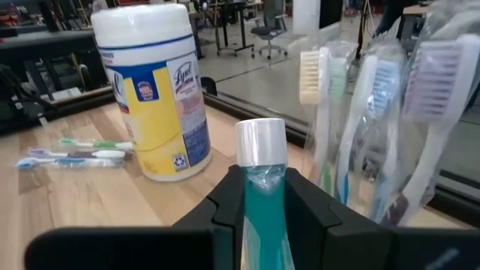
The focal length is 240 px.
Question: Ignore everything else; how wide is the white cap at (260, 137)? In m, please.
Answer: 0.021 metres.

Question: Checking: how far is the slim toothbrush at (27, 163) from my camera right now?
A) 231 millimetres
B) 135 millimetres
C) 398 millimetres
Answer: C)

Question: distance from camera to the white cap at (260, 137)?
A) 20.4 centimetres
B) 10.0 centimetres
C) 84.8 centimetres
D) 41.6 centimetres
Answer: B)

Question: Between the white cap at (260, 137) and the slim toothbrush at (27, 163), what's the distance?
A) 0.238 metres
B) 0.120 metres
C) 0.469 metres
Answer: C)

